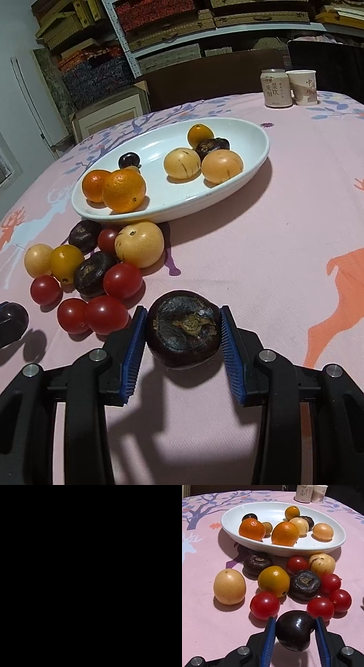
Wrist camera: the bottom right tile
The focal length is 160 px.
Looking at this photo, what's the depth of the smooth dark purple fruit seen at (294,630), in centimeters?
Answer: 11.0 cm or so.
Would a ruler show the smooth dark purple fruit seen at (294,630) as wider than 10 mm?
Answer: yes
